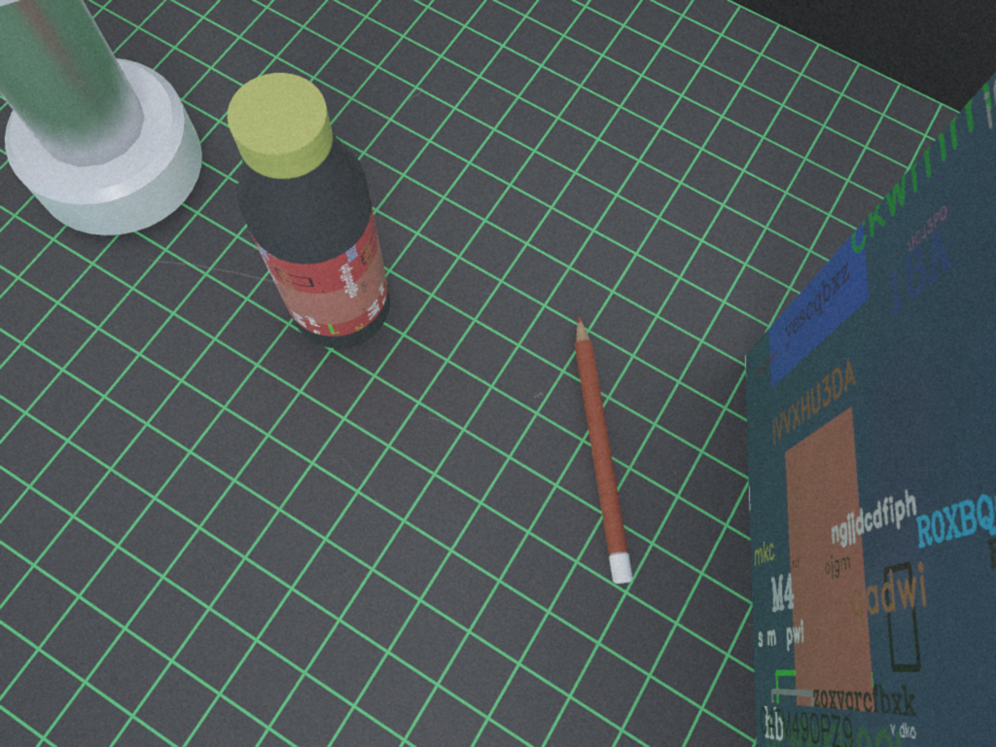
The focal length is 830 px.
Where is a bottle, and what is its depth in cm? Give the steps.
Position in the image: (308, 211)
Endpoints: (252, 236), (367, 183)
Span in pixels = √((367 − 252)² + (236 − 183)²) = 127 px
Physical span ≈ 4.4 cm
Depth = focal length × physical span / span in pixels = 830 × 4.4 / 127 = 28.8 cm
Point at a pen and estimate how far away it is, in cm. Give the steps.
Position in the image: (602, 458)
Endpoints: (579, 317), (623, 582)
Span in pixels = √((623 − 579)² + (582 − 317)²) = 269 px
Physical span ≈ 11.9 cm
Depth = focal length × physical span / span in pixels = 830 × 11.9 / 269 = 36.7 cm
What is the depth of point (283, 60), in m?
0.43
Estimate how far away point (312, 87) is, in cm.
25.8
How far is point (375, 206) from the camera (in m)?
0.40
